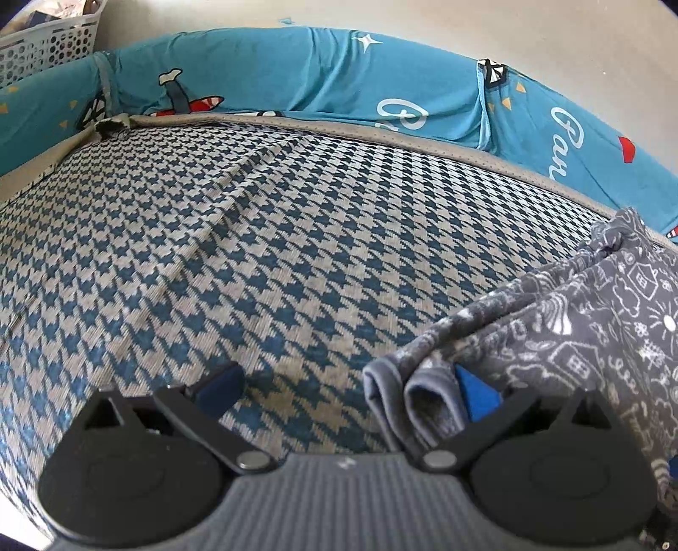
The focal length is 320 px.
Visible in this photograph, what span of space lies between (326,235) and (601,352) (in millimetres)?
219

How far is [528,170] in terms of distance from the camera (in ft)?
1.376

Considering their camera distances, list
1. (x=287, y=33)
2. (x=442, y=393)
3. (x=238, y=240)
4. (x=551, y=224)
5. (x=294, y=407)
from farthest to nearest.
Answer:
(x=287, y=33), (x=551, y=224), (x=238, y=240), (x=294, y=407), (x=442, y=393)

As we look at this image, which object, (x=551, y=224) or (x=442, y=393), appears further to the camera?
(x=551, y=224)

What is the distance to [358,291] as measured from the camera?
0.206m

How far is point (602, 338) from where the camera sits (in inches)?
6.25

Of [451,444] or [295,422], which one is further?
[295,422]

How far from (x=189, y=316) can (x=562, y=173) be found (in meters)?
0.575

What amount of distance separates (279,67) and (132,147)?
24.9 centimetres

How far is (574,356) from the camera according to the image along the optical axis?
14.4cm

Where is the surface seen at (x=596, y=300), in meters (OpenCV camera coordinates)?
(0.201, 0.008, 0.194)

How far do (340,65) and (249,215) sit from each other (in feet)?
1.033

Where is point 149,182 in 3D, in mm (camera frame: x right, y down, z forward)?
(-207, -114, 270)

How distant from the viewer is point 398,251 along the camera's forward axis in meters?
0.244

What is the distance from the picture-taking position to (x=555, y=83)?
0.408 metres

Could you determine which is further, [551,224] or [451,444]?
[551,224]

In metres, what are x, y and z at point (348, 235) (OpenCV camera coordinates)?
(0.001, -0.044, 0.249)

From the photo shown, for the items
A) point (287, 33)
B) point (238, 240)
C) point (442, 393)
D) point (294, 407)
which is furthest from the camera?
point (287, 33)

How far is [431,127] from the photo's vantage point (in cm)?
42.4

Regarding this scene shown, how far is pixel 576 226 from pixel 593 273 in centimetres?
18.3

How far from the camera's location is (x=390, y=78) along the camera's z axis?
394mm

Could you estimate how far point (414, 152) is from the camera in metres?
0.410

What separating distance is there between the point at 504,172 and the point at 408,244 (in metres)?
0.288
